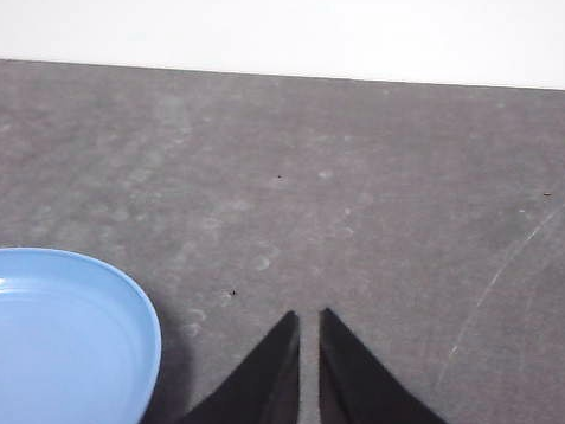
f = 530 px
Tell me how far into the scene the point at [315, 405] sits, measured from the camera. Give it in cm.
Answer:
~26.3 centimetres.
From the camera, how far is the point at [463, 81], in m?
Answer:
~0.679 metres.
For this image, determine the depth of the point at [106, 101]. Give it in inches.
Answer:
~24.4 inches.
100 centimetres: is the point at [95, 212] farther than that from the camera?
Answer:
No.
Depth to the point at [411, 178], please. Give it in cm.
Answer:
~46.5 centimetres.
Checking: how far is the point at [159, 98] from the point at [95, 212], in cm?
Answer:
~25.2 centimetres.
